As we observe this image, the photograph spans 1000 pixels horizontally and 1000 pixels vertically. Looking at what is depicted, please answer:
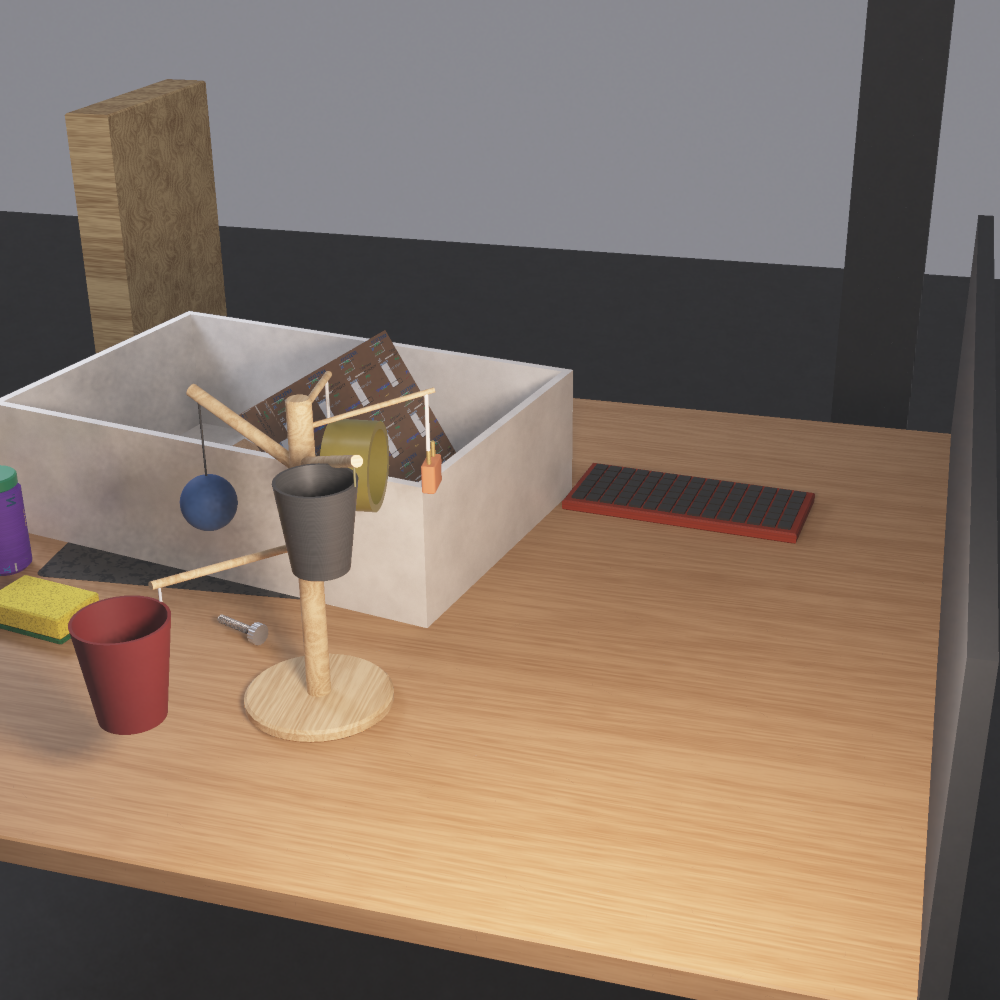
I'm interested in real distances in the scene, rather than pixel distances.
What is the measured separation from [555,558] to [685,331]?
142.61 inches

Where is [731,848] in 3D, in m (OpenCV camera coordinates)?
(0.201, 0.302, 1.298)

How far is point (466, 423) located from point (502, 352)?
3159 mm

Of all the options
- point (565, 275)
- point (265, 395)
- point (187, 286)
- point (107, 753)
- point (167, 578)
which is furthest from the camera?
point (565, 275)

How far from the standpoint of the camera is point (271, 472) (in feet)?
5.46

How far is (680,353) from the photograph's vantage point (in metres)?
5.10

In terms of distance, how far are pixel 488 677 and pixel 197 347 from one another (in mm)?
834

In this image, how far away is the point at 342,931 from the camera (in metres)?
2.49

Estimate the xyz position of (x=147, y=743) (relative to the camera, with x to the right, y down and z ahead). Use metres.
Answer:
(-0.343, 0.237, 1.454)

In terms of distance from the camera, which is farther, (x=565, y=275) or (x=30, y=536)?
(x=565, y=275)

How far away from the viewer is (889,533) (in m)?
1.85

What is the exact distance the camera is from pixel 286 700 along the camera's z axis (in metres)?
1.50

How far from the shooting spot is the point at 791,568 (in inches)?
69.75

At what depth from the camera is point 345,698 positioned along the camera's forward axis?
149.8cm

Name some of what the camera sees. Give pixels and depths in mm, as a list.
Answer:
- cup [125,667]: 1285 mm
- ball [208,502]: 1457 mm

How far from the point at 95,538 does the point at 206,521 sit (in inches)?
16.65

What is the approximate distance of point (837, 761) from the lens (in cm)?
141.4

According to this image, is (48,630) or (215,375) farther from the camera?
(215,375)
